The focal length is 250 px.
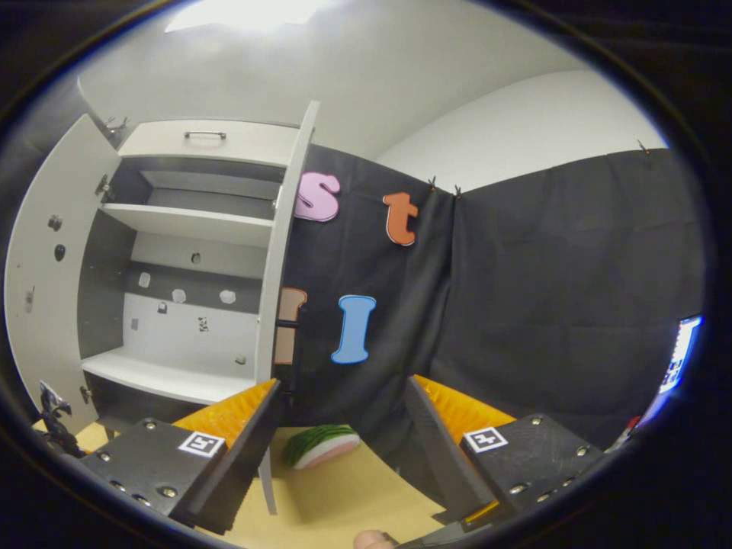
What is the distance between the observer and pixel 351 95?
1.372 metres

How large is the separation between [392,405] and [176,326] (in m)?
0.971

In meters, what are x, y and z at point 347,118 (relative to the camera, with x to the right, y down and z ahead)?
(-0.115, -1.484, 1.657)

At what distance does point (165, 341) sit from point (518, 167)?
1724mm

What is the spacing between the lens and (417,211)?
3.571ft

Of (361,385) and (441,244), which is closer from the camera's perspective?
(361,385)

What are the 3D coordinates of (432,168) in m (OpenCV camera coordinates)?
(0.487, -0.841, 1.537)

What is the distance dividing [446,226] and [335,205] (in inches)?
22.38

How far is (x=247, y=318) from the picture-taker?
688 mm

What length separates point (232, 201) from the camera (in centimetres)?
67.5

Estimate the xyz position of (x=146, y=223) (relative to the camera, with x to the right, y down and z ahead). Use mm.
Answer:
(-581, -162, 442)

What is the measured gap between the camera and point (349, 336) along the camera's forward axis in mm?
919

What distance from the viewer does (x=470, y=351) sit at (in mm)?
924

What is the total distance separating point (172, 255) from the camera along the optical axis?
1.886 ft

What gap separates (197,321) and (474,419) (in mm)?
776

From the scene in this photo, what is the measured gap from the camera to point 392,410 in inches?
38.74

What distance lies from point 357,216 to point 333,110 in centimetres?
138.2

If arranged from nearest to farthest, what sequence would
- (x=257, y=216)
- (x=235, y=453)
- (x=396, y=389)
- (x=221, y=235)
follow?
(x=235, y=453) < (x=221, y=235) < (x=257, y=216) < (x=396, y=389)

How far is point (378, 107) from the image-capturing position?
149.9 centimetres

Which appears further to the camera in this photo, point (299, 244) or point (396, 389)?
point (396, 389)

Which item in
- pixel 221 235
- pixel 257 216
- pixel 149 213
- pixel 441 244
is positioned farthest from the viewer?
pixel 441 244

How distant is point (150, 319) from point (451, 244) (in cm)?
128.6
